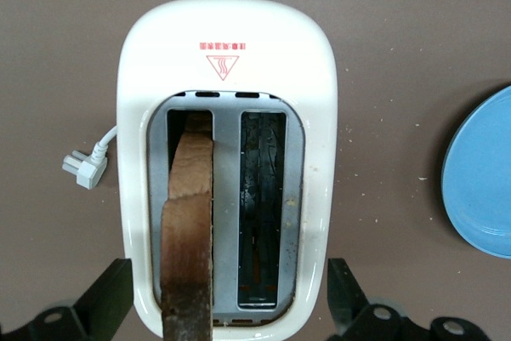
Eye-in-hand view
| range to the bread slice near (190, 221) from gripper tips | 50 millimetres |
